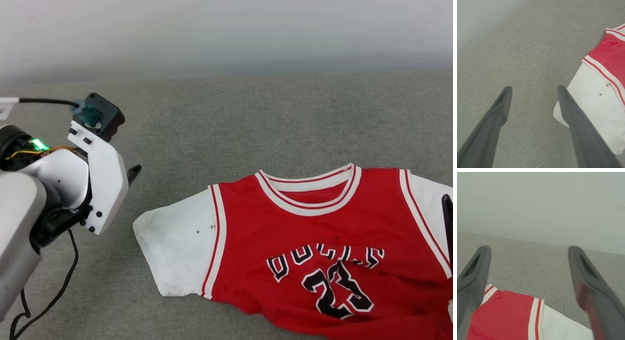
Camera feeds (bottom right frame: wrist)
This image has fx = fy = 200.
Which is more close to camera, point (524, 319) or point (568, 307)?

point (524, 319)

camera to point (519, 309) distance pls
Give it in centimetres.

27.3

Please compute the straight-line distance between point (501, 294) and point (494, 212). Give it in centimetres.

37.8

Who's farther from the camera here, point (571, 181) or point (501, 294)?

point (571, 181)

